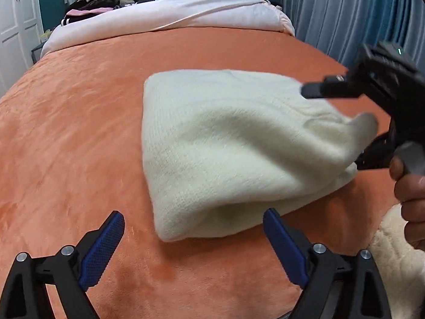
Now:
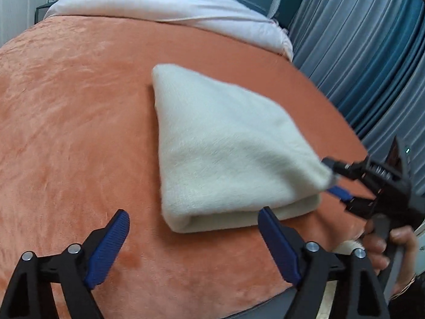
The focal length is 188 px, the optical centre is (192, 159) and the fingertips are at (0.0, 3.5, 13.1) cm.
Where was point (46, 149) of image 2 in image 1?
[64, 176]
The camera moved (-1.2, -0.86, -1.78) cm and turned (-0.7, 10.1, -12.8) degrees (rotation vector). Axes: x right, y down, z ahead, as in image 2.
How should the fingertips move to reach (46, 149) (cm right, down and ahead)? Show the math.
Same point in image 1: (64, 176)
Lens distortion: too large to triangulate
Estimated depth ≈ 18.5 cm
Right of the camera ≈ -18.6 cm
Down from the camera ≈ -1.2 cm
Offset = (right, down, depth) - fingertips = (-18.6, -1.2, 18.5) - (0.0, 3.5, 13.1) = (-18.6, -4.7, 5.4) cm
Between the fingers? no
